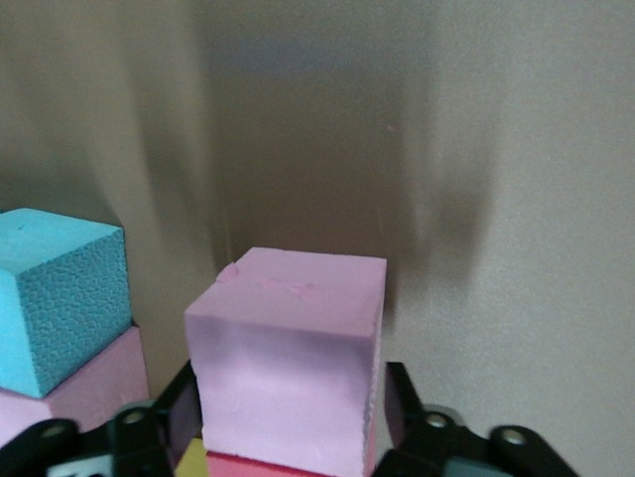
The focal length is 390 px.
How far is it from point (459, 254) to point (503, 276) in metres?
0.020

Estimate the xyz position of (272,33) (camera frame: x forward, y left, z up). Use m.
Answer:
(0.145, 0.018, 0.079)

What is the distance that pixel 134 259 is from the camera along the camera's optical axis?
0.645ft

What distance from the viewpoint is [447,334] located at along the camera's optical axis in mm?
170

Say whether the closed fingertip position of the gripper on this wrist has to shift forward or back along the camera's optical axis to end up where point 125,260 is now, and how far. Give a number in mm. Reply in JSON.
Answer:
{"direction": "forward", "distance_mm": 33}

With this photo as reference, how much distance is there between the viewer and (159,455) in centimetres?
8.7

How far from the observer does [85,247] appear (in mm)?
170

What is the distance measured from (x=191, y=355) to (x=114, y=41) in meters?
0.134

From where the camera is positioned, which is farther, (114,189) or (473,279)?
(114,189)

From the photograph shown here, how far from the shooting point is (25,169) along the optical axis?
193 mm

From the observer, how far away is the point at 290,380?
118 millimetres

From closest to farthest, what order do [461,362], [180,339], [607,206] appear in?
1. [607,206]
2. [461,362]
3. [180,339]

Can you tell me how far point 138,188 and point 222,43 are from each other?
0.078 metres

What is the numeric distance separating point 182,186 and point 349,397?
4.68 inches

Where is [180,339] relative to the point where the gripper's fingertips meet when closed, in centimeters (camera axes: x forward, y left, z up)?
(4.4, 6.6, 1.0)

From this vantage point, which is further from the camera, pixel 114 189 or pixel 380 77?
pixel 114 189

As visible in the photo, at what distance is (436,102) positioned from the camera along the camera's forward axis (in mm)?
140

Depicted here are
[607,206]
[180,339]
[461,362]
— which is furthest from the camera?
[180,339]

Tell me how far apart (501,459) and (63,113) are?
0.715 feet

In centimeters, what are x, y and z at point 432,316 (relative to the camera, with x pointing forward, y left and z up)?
(16.9, -4.9, -3.2)

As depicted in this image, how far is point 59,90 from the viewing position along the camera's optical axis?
174 mm

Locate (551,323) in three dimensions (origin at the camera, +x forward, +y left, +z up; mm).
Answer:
(158, -95, -33)

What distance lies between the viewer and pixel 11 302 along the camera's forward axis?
0.145 meters

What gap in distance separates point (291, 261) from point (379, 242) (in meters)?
0.038

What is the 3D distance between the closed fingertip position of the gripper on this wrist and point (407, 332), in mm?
55

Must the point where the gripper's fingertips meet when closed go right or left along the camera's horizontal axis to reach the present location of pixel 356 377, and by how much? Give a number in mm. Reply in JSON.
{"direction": "right", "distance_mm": 21}

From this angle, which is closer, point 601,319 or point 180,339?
point 601,319
